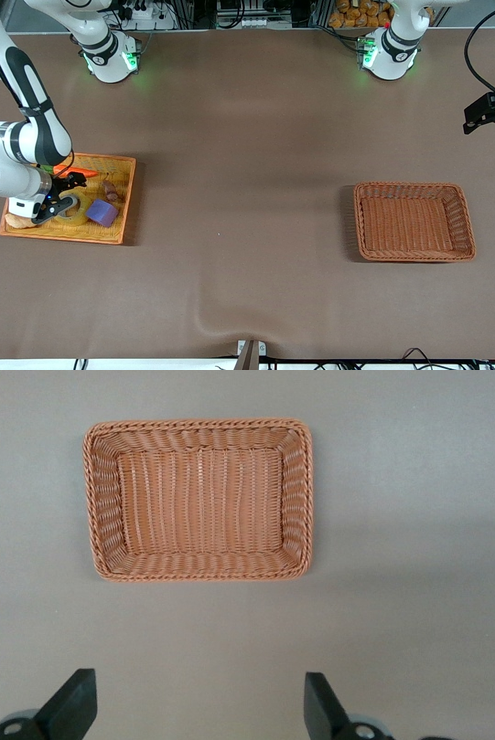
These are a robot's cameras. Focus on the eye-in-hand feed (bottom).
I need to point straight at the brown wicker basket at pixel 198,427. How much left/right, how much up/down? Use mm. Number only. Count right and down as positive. [-27, -224]
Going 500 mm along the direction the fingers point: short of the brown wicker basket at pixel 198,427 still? no
